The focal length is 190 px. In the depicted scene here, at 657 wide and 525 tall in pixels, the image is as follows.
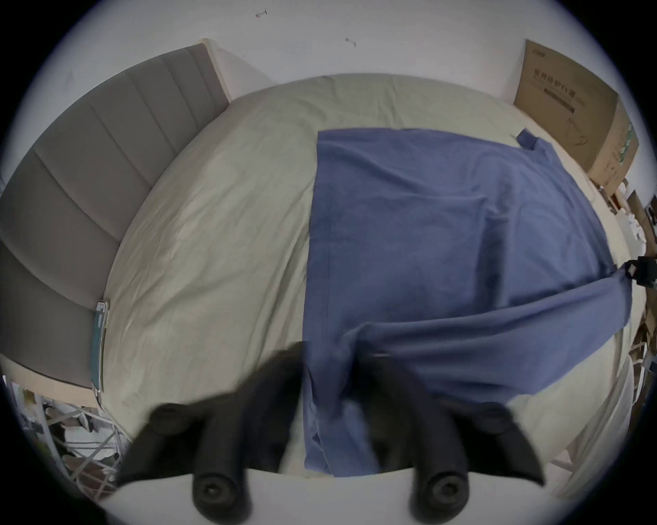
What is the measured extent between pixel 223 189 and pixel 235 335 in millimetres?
206

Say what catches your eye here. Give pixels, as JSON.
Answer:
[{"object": "grey padded headboard", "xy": [71, 213]}]

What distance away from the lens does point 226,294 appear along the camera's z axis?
163 millimetres

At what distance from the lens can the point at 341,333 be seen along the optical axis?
13.5 centimetres

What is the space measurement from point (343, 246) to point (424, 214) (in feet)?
0.297

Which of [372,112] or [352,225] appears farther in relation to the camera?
[372,112]

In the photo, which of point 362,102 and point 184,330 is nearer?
point 184,330

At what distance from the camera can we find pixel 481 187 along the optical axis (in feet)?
0.613

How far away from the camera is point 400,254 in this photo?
15.9cm

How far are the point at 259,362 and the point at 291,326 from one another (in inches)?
1.53

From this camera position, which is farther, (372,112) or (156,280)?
(372,112)

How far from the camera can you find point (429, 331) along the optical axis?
0.122m

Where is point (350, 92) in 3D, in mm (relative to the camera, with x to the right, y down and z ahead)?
(60, -460, 389)

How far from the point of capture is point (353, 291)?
0.491 feet

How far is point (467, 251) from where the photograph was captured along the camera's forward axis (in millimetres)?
152

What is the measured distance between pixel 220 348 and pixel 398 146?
32.4 centimetres

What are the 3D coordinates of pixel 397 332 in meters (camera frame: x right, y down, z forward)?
(0.049, 0.049, 0.126)

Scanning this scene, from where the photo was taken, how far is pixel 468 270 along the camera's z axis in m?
0.144
